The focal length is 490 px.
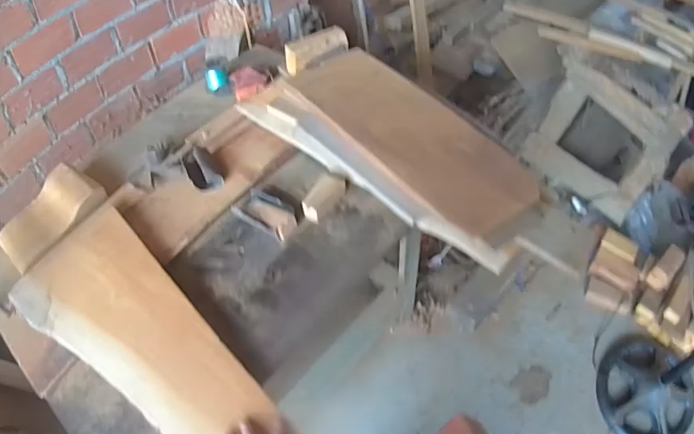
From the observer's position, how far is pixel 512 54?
1849mm

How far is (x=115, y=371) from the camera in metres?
0.638

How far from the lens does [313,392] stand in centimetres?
129.2

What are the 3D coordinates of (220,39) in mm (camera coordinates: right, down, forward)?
(-384, -545, 1379)

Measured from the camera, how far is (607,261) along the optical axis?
4.919 ft

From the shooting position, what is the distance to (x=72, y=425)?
61.2cm

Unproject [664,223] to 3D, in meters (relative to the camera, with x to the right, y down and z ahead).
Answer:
(1.281, -0.023, 1.687)

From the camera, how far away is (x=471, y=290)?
151.0 cm

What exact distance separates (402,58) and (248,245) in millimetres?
1321

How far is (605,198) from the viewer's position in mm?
1686

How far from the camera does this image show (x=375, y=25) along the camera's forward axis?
1.861 meters

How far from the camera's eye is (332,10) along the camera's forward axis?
174.6 centimetres

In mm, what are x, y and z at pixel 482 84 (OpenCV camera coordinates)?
(518, -537, 1824)
